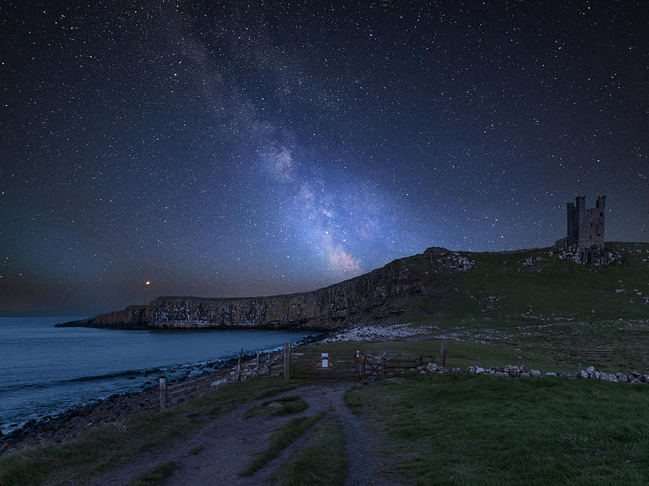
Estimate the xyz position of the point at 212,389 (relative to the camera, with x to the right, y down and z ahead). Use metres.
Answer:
(-8.45, 11.08, 26.19)

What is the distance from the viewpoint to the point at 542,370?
27463 millimetres

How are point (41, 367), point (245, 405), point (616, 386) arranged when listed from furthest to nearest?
point (41, 367), point (245, 405), point (616, 386)

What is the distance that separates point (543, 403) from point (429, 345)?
29.2m

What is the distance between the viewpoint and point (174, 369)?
5797 cm

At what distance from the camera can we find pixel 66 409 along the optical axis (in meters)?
33.2

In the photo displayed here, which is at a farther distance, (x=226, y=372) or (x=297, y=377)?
(x=226, y=372)

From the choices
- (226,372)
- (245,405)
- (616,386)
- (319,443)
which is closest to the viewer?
(319,443)

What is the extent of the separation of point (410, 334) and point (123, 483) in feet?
200

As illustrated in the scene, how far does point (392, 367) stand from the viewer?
27.7 meters

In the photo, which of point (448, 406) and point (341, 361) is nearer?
point (448, 406)

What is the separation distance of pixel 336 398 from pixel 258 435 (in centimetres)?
814

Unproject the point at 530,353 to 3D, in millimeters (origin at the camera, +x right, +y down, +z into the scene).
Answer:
(22472, 12231, 39053)

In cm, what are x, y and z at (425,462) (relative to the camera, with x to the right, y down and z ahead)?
(306, 674, 1080)

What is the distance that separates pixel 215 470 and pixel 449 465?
7.22 meters

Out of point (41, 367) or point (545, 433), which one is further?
point (41, 367)

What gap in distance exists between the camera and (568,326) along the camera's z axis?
6632cm

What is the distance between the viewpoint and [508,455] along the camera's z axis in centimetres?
1040

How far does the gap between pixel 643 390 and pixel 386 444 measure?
11.9m

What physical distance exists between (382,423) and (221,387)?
14.6 metres

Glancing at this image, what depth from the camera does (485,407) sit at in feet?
50.6

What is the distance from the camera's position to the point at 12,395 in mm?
39401

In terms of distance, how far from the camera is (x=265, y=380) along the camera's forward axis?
27457 mm
